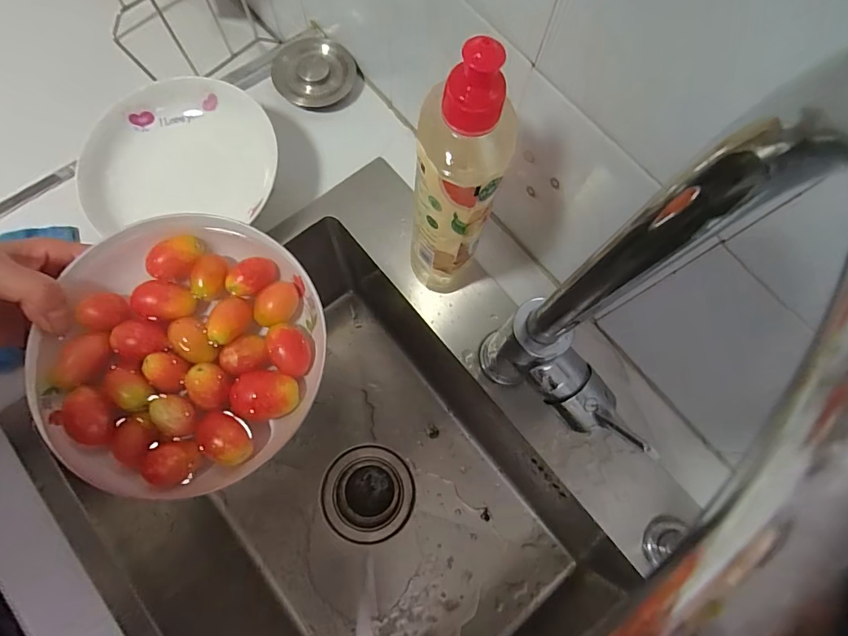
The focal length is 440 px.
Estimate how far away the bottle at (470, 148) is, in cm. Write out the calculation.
Endpoints: (471, 37), (458, 287)
Actual size ≈ 17.3 cm
Size in the image = √((471 − 458)² + (287 − 37)²) = 250 px
Distance from the camera = focal length × actual size ÷ size in the image = 440 × 17.3 ÷ 250 = 30.4 cm
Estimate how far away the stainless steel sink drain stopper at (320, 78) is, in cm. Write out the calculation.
Endpoints: (271, 73), (358, 73)
Actual size ≈ 9.0 cm
Size in the image = 358 − 271 = 87 px
Distance from the camera = focal length × actual size ÷ size in the image = 440 × 9.0 ÷ 87 = 45.5 cm
